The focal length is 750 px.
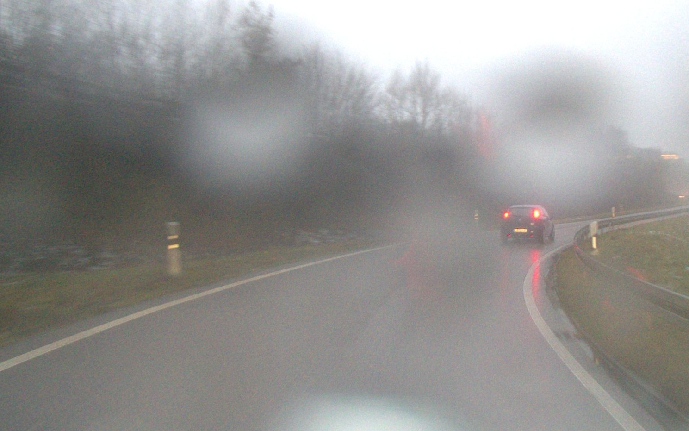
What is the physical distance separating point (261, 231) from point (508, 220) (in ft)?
31.3

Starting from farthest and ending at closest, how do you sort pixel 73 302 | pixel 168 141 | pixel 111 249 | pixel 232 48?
pixel 232 48 → pixel 168 141 → pixel 111 249 → pixel 73 302

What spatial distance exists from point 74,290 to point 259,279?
160 inches

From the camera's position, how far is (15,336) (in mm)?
7684

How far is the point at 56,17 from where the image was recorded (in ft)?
66.9

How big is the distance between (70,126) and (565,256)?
48.3ft

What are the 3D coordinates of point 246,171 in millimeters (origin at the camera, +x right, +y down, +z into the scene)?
(-3697, -1587, 28408)

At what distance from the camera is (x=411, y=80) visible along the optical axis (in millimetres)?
48194

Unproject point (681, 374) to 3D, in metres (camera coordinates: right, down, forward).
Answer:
(2.90, 1.30, 6.32)

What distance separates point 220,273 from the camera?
13965 mm

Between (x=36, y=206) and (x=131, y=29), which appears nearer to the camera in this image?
(x=36, y=206)

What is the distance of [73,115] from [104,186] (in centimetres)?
273

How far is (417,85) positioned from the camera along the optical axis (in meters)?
48.5

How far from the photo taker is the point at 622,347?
25.8ft

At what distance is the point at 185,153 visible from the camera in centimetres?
2562

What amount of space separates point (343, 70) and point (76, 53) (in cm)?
2234

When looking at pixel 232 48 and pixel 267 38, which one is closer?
pixel 232 48

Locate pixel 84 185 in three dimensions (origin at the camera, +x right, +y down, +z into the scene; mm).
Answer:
(-7843, -874, 22982)

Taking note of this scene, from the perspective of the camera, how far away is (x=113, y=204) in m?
22.6

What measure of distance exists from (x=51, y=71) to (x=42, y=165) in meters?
2.43

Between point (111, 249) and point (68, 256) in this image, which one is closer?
point (68, 256)

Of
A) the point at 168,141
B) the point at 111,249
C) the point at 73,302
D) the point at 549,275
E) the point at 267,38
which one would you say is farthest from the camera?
the point at 267,38

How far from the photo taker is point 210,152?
92.2 ft
